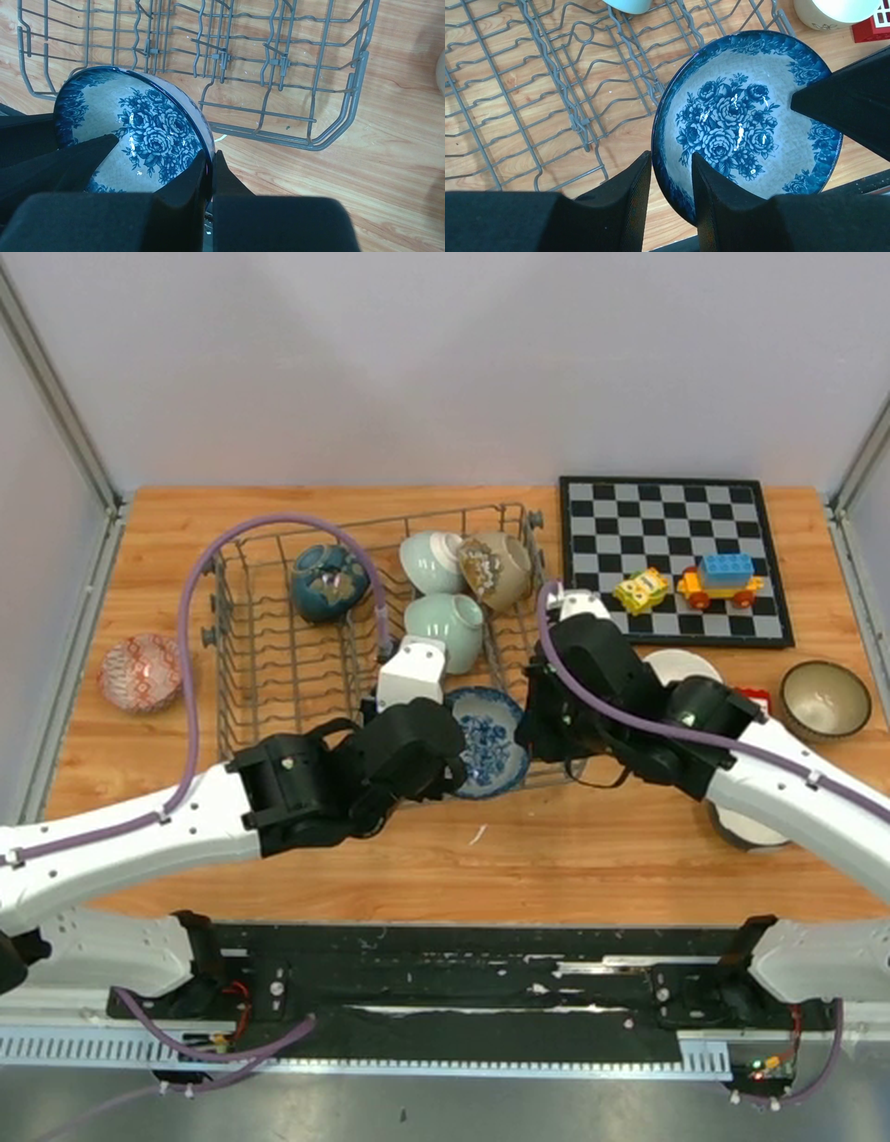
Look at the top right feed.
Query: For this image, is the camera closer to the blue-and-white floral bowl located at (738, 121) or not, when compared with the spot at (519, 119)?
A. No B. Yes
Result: B. Yes
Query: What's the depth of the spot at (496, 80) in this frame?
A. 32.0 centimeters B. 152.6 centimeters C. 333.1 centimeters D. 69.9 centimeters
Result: A. 32.0 centimeters
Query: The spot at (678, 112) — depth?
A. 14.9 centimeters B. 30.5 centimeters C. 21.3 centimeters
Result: A. 14.9 centimeters
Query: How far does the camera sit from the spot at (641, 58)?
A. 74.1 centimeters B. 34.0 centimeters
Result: B. 34.0 centimeters
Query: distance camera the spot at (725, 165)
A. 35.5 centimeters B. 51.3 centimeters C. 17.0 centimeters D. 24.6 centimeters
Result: C. 17.0 centimeters
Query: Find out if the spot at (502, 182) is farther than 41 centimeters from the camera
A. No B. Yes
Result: A. No
